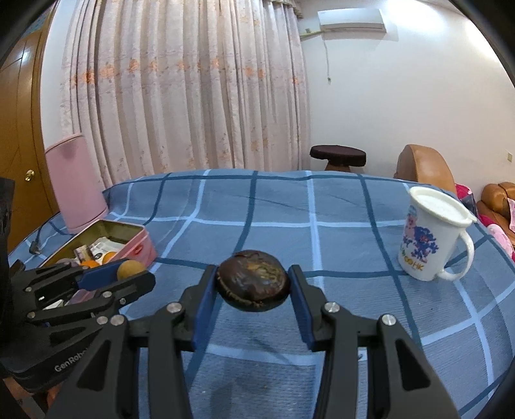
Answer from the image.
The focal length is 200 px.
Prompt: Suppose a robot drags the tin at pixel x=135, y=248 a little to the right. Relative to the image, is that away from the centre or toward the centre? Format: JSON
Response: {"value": "toward the centre"}

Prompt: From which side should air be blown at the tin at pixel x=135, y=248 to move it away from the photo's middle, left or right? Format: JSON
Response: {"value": "right"}

